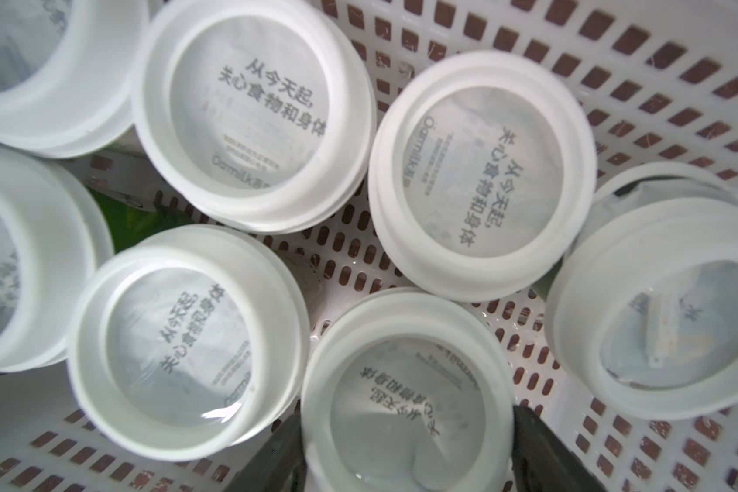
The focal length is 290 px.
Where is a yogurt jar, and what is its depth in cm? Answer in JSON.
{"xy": [254, 104], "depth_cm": 9.4}
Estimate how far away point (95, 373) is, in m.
0.092
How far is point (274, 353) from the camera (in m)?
0.092
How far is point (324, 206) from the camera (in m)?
0.096
